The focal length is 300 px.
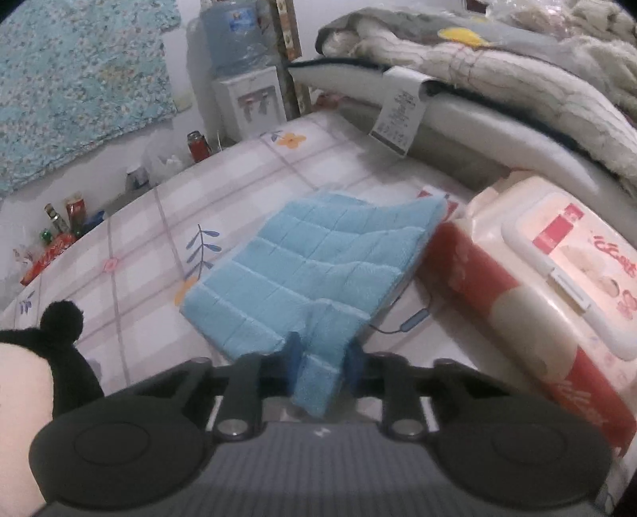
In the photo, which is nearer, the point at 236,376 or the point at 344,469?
the point at 344,469

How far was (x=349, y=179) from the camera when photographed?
0.953 feet

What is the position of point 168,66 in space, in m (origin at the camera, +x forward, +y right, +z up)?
(1.085, -0.767, 1.040)

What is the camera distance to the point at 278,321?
0.182 metres

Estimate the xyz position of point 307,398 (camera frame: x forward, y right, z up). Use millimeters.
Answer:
(139, -7, -63)

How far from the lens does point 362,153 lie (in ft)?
1.045

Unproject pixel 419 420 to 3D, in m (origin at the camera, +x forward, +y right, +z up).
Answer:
(0.062, 0.024, -0.035)

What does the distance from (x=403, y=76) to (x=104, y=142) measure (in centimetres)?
155.5

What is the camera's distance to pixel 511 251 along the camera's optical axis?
5.60 inches

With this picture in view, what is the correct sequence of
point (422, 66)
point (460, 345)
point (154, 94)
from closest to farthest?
point (460, 345)
point (422, 66)
point (154, 94)

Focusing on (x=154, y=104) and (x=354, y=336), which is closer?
(x=354, y=336)

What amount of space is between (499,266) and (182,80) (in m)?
1.644

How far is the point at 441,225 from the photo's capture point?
17.6cm

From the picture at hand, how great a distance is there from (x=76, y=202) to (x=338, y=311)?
1699mm

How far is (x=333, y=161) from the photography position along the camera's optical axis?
314mm

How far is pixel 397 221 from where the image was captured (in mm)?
180

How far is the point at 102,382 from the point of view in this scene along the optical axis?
18.0 cm

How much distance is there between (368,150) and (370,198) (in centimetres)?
9.0

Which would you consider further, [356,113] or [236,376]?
[356,113]

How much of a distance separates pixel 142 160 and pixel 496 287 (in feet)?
5.424

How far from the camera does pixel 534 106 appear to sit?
17.0cm

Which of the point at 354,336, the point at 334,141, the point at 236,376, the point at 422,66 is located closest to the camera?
the point at 236,376

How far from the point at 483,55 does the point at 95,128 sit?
5.300ft
